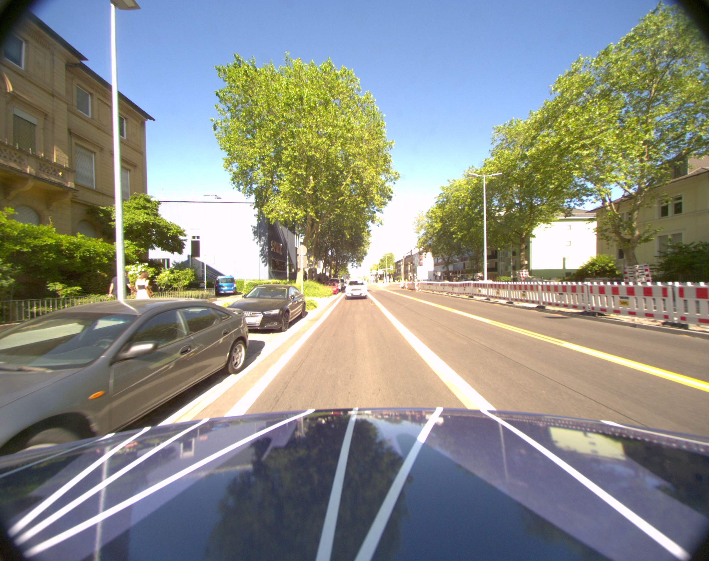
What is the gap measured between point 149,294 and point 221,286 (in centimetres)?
1358

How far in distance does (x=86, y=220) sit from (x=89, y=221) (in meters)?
0.17

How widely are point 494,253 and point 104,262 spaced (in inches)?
2479

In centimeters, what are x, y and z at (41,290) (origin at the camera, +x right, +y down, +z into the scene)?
(-1156, 28, 916)

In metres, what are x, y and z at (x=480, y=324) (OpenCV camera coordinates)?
(4.29, 1.43, 8.58)

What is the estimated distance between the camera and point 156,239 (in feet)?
47.5

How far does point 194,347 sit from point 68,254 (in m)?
10.5

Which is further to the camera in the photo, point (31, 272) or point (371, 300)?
point (371, 300)

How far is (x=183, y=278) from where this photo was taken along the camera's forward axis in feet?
47.2

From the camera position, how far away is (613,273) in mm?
25727

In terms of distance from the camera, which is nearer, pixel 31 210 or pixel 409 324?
pixel 409 324

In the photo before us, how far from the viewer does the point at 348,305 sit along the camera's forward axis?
17.0 meters

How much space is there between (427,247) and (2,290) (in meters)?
64.1

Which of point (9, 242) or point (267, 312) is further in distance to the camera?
point (9, 242)

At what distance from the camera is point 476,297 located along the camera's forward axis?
16413 mm

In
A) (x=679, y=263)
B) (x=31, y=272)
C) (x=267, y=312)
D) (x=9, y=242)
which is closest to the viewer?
(x=267, y=312)

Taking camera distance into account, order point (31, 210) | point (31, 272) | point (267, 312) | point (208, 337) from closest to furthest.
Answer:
point (208, 337) < point (267, 312) < point (31, 272) < point (31, 210)

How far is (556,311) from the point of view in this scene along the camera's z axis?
10.2 meters

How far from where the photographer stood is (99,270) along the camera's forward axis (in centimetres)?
1073

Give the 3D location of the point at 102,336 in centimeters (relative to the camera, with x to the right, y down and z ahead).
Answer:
(-260, 54, 255)

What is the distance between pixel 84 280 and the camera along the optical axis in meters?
9.86

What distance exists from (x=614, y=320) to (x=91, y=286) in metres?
18.9

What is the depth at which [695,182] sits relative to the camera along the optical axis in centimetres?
2147
